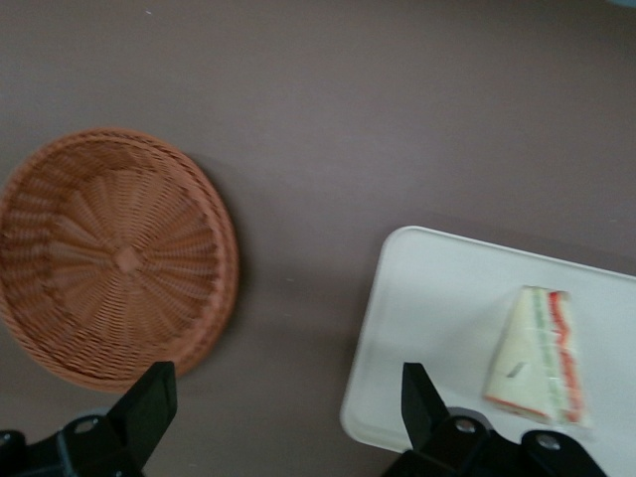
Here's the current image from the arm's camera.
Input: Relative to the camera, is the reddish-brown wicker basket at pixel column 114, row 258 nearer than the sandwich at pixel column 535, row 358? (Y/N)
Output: N
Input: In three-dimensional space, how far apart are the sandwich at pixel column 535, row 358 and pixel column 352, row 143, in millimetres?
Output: about 295 mm
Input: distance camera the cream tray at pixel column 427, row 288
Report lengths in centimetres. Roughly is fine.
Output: about 44 cm
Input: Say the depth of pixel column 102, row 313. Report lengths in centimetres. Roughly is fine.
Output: about 47 cm
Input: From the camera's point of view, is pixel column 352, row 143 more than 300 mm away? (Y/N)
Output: Y
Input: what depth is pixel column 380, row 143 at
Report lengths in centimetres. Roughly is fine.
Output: about 44 cm
